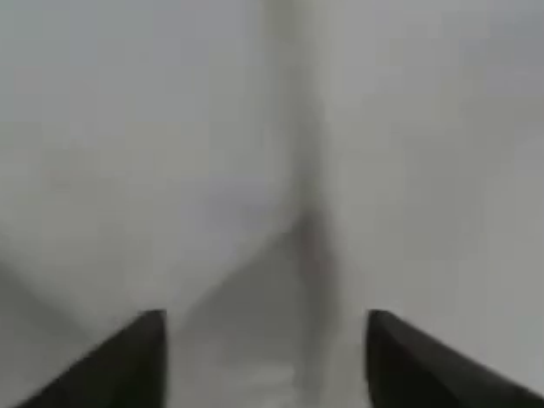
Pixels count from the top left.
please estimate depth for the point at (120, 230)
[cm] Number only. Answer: 12.5
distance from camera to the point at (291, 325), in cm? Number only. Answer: 13.9
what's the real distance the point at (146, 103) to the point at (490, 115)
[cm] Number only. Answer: 8.7
